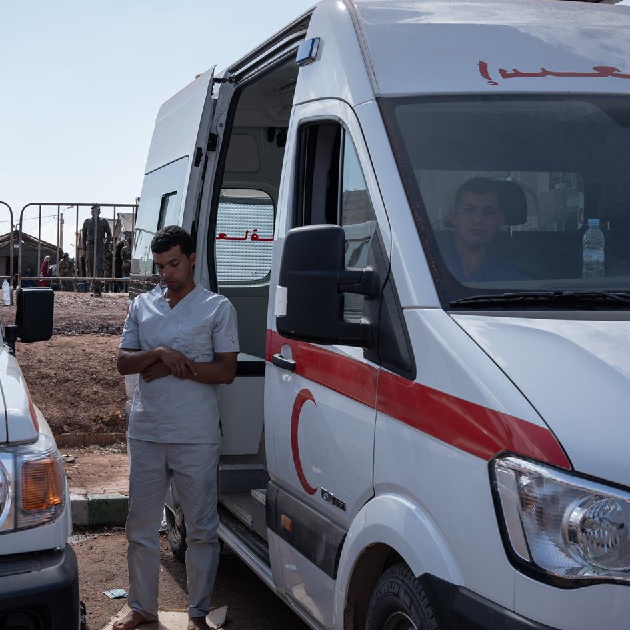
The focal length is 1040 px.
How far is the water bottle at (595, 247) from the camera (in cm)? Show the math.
Edge pixels: (594, 218), (593, 277)
Real size ≈ 18.9 cm
Apparent size = √((594 - 593)² + (277 - 218)²) = 59 px
Depth = focal length × real size / apparent size = 1040 × 18.9 / 59 = 333.2 cm
